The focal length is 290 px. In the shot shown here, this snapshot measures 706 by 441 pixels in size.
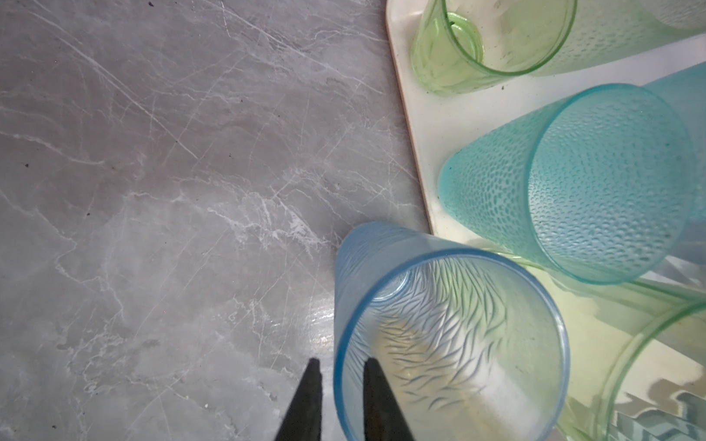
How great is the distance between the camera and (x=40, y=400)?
222 mm

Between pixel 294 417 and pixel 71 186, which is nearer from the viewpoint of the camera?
pixel 294 417

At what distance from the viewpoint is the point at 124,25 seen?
0.654ft

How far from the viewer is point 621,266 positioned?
13.4 cm

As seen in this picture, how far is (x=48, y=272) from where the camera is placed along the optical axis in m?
0.212

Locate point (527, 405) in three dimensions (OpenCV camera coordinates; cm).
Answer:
(6.4, 6.3, 11.2)

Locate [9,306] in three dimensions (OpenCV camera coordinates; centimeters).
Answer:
(-25.6, 6.0, 21.2)

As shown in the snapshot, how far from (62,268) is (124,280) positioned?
0.045m

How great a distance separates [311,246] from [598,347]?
0.174m

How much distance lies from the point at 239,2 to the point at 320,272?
0.651 feet

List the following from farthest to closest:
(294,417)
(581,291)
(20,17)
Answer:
(20,17)
(581,291)
(294,417)

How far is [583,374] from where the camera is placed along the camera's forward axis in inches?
4.59

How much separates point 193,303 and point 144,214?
7.3 cm

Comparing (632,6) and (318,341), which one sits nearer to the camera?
(632,6)

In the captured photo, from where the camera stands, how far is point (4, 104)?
0.196m

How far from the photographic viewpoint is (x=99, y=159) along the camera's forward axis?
20.7 cm

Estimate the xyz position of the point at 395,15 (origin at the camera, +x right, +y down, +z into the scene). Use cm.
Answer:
(3.1, -14.2, 21.3)

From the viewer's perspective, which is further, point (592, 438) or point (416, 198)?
point (416, 198)

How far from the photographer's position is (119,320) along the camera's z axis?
0.728ft

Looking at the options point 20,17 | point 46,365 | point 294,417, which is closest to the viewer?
point 294,417

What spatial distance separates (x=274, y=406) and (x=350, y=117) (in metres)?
0.227

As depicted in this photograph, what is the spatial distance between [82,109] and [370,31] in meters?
0.218

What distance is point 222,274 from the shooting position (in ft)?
0.745
